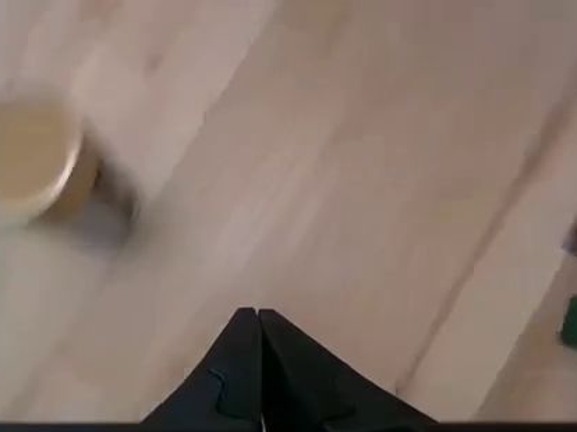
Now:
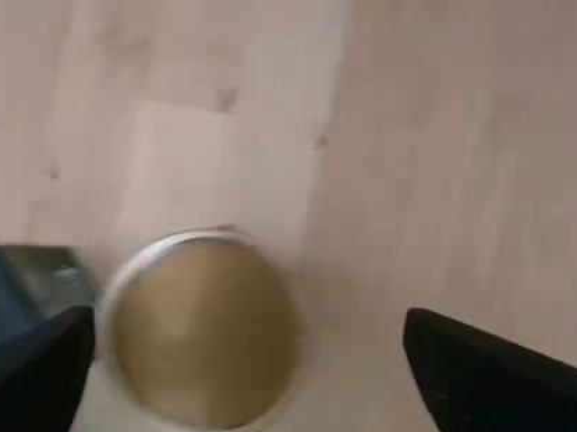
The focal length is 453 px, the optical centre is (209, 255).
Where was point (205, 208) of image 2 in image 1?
[109, 131]
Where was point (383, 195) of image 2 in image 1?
[238, 166]
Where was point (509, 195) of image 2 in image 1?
[329, 198]
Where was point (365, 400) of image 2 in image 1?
[169, 312]
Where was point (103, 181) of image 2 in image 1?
[47, 89]
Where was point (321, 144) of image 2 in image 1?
[207, 115]
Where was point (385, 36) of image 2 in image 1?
[280, 56]
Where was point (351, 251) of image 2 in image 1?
[200, 198]
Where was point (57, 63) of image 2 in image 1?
out of view
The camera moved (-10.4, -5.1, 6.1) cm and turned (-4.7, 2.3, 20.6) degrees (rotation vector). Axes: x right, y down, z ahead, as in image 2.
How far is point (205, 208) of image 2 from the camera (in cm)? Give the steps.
In image 1: (109, 131)
Lens distortion: small
Corrected for the turn = (109, 131) rotated by (4.7, -2.3, -20.6) degrees = (42, 138)
Shift in x = 42 − 205 = -163 px
Pixels from centre = 42 − 209 = -167 px
Depth = (focal length × move right − pixels from centre × move ahead) ÷ shift = (453 × (-10.4) − (-167) × 6.1) ÷ (-163) = (-4711.2 − (-1018.7)) ÷ (-163) = -3692.5 ÷ (-163) = 22.7 cm
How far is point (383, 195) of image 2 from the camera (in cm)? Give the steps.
In image 1: (238, 166)
Lens distortion: small
Corrected for the turn = (238, 166) rotated by (4.7, -2.3, -20.6) degrees = (180, 126)
Shift in x = 180 − 383 = -203 px
Pixels from centre = 180 − 209 = -29 px
Depth = (focal length × move right − pixels from centre × move ahead) ÷ shift = (453 × (-10.4) − (-29) × 6.1) ÷ (-203) = (-4711.2 − (-176.9)) ÷ (-203) = -4534.3 ÷ (-203) = 22.3 cm
